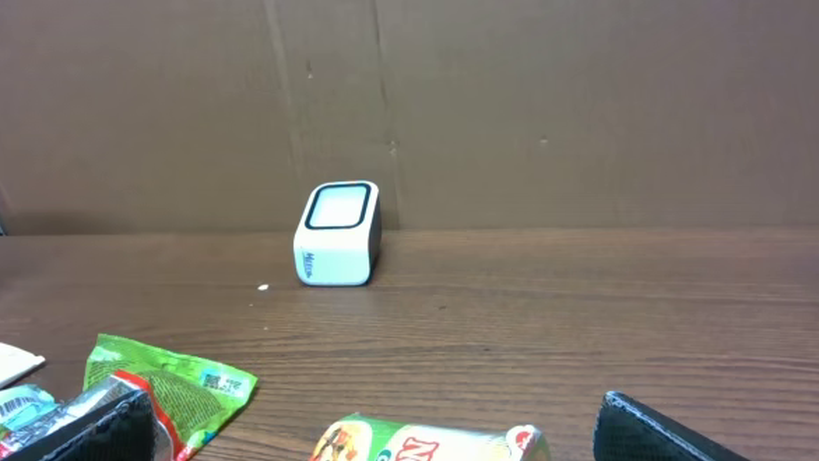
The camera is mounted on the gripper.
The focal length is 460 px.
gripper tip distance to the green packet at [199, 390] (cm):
30
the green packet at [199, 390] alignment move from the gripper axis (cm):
left: 14 / down: 18
